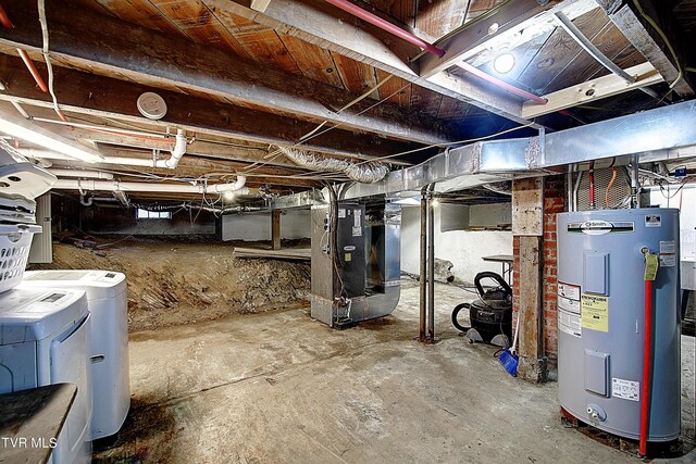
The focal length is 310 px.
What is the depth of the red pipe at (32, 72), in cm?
128.8
